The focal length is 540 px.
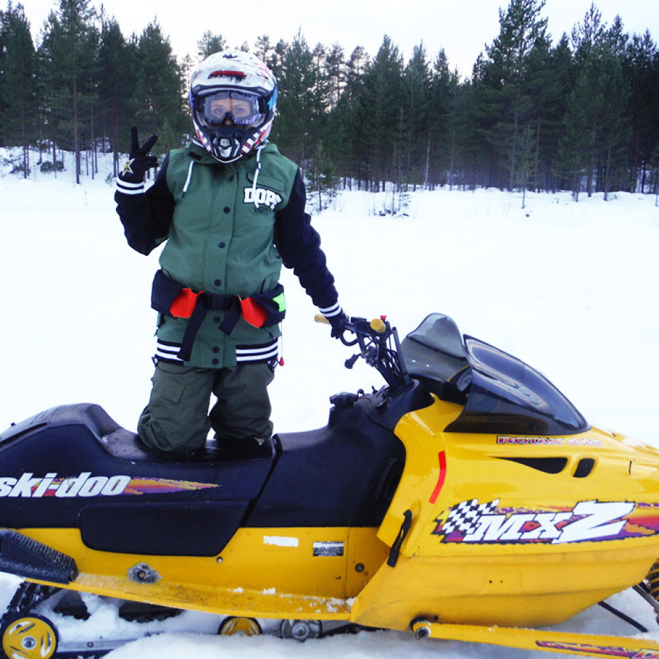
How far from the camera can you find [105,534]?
1.75 m

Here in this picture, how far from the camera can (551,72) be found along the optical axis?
25203mm

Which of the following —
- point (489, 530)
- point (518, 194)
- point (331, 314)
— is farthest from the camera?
point (518, 194)

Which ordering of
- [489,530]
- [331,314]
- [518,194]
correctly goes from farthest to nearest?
[518,194], [331,314], [489,530]

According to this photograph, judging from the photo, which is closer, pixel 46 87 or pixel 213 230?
pixel 213 230

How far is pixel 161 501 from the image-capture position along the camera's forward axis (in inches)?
69.5

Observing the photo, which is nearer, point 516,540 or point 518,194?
point 516,540

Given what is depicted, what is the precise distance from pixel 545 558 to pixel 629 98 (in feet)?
111

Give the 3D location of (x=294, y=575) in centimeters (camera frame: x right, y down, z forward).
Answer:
(-12, 82, 180)

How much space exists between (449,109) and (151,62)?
631 inches

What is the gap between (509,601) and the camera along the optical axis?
175 cm

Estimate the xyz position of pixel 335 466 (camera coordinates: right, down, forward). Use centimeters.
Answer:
(2, 47, 184)

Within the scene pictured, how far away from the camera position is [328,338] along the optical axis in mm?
5016

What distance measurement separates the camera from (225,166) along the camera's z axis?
190 cm

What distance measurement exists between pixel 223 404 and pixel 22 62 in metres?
31.3

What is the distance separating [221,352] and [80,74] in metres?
28.9

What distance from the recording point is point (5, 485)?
68.3 inches

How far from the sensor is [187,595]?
1738 mm

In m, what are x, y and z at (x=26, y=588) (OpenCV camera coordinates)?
(-1.00, 0.85, 1.77)

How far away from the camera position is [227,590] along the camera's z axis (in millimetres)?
1786

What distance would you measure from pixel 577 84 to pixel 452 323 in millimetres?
27923

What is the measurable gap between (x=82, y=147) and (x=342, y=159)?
15340 millimetres
